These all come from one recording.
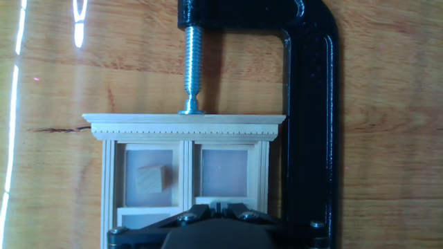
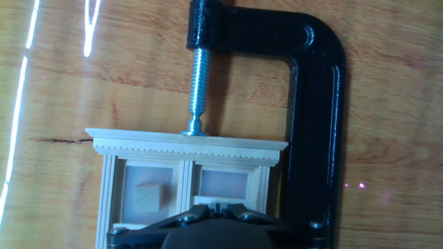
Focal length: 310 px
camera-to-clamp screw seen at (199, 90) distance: 0.25 metres
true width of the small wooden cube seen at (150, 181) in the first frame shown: 0.02 metres
